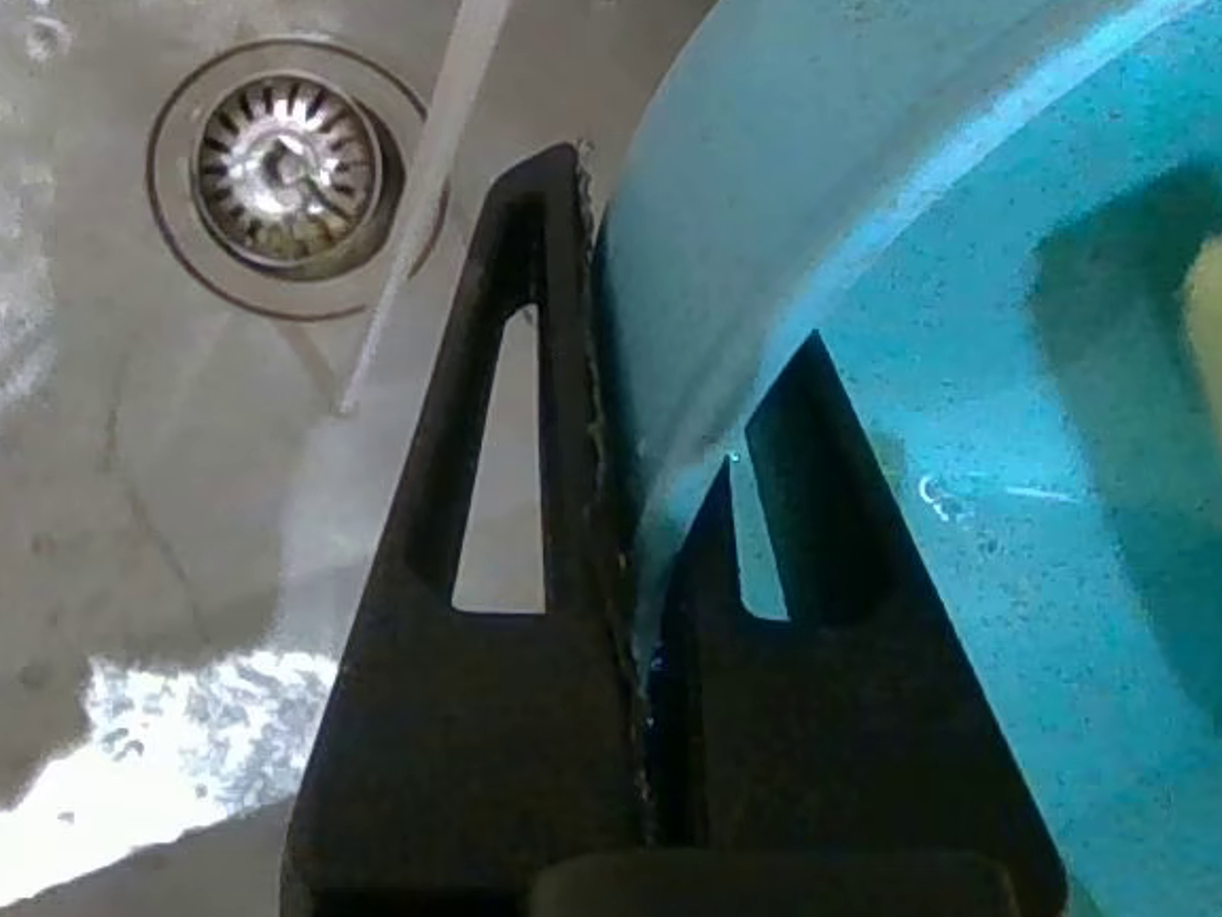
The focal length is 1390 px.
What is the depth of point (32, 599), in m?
0.467
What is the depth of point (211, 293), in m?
0.513
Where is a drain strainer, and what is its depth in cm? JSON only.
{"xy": [289, 122], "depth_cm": 53.9}
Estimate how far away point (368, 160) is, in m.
0.542
